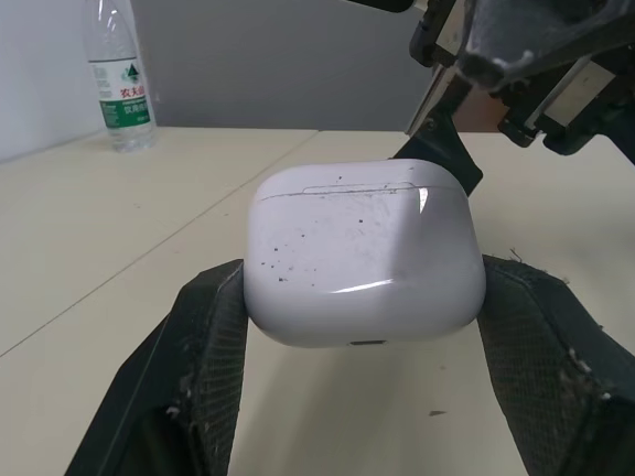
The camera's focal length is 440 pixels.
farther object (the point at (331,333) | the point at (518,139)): point at (518,139)
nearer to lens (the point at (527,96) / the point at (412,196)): point at (412,196)
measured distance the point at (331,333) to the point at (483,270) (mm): 34
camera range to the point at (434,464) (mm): 158
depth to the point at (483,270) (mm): 88
